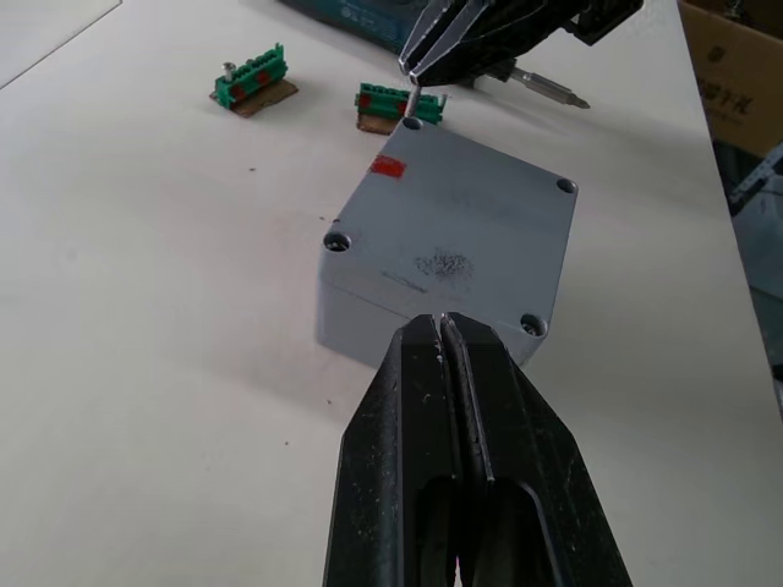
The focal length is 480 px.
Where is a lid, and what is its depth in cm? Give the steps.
Pixel: (471, 225)
Endpoints: (354, 194), (559, 278)
Span in pixels = sqrt((559 - 354)^2 + (278 - 194)^2) = 222 px
Actual span ≈ 7.0 cm
Depth = focal length * actual span / span in pixels = 480 * 7.0 / 222 = 15.1 cm
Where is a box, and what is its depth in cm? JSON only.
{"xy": [447, 264], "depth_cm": 14.6}
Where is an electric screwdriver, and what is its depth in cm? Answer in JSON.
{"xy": [543, 84], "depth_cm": 31.5}
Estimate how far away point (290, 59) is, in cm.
29.2
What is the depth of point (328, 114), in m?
0.269
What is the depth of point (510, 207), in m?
0.165
